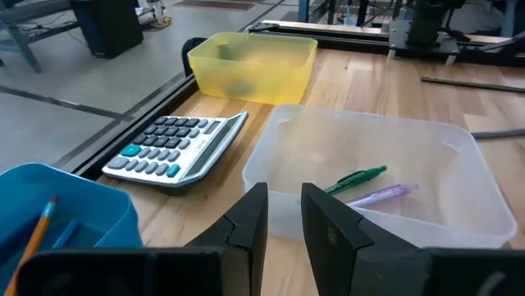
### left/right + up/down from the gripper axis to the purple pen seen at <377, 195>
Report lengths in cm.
right 10.0 cm, down 7.5 cm

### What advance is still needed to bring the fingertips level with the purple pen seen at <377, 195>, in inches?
5.2 in

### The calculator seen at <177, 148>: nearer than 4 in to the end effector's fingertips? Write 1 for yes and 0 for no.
0

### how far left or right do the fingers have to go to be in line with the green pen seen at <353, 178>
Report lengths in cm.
right 8.2 cm

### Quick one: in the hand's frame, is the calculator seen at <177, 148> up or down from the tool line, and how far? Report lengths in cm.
down 4.6 cm

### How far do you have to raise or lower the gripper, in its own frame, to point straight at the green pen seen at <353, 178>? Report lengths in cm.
down 6.6 cm

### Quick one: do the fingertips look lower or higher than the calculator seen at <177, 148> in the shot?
lower

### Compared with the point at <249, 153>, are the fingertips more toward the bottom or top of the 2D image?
bottom

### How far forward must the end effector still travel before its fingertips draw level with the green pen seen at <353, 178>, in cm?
15.2 cm

